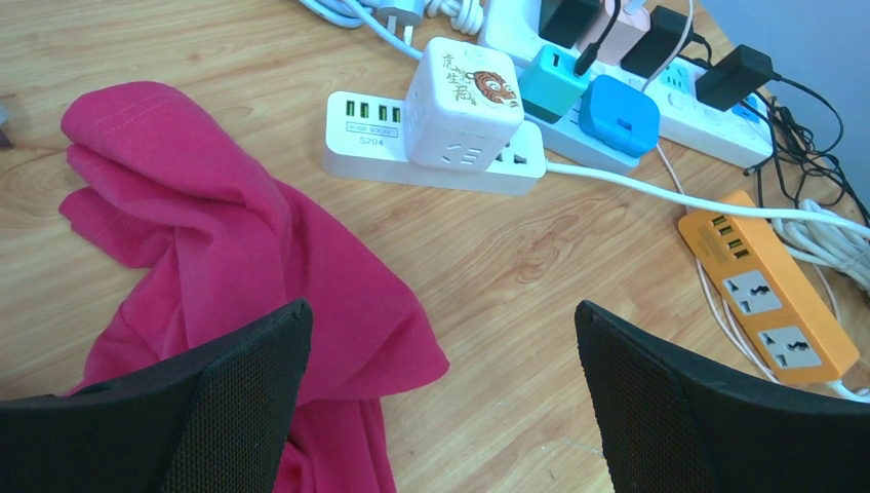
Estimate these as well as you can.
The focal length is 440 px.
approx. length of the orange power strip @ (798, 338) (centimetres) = 15
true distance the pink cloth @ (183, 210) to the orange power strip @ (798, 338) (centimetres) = 42
